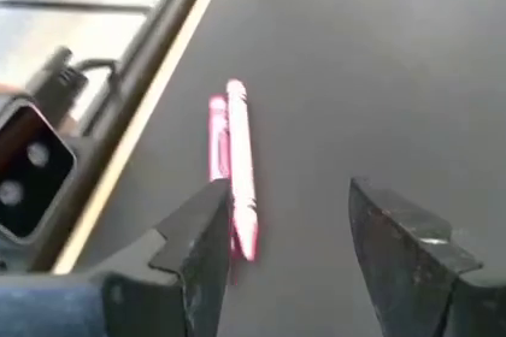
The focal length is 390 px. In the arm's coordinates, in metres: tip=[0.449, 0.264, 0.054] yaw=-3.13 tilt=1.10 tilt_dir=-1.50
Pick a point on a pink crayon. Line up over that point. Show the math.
Pink crayon: at (241, 166)
Going straight down, the gripper lands at: (300, 276)
Error right in the picture ≈ -0.021 m
Error up in the picture ≈ 0.045 m
Picture right, in the arm's axes = (cos(yaw), sin(yaw)) = (cos(-3.13), sin(-3.13)) = (-1.000, -0.012)
Picture up, in the arm's axes = (-sin(yaw), cos(yaw)) = (0.012, -1.000)
Move = error right × picture right + error up × picture up = -0.021 × (-1.000, -0.012) + 0.045 × (0.012, -1.000) = (0.022, -0.045) m
Target = tip + move = (0.449, 0.264) + (0.022, -0.045) = (0.471, 0.219) m
Distance to move = √(0.022² + (-0.045)²) = 0.050 m
Lined up before the move (within 0.02 m)? 0.050 ≥ 0.02, so no
